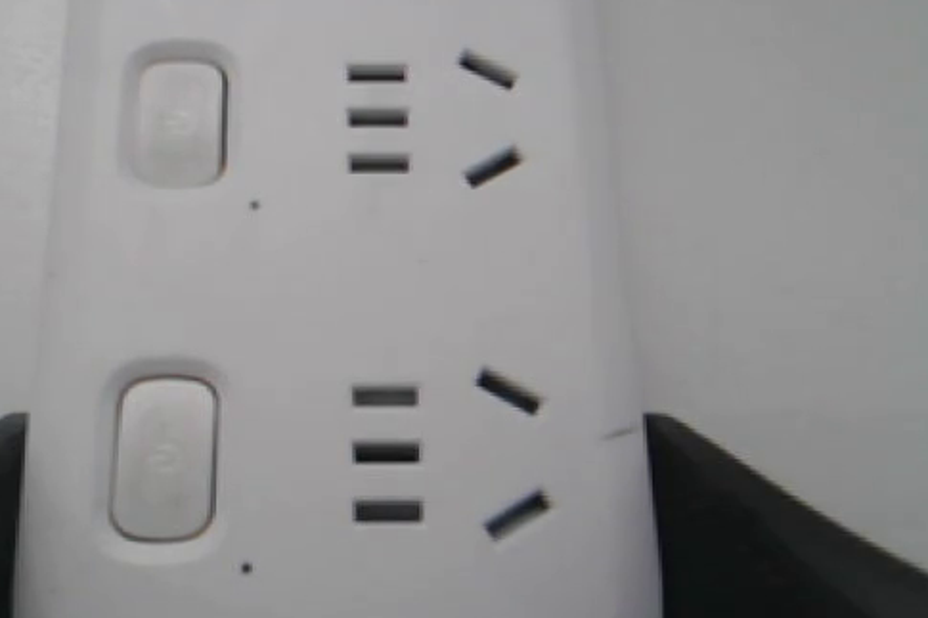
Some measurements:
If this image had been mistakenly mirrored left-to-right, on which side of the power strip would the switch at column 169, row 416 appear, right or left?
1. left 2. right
2. right
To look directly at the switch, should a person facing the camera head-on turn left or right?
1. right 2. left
1. right
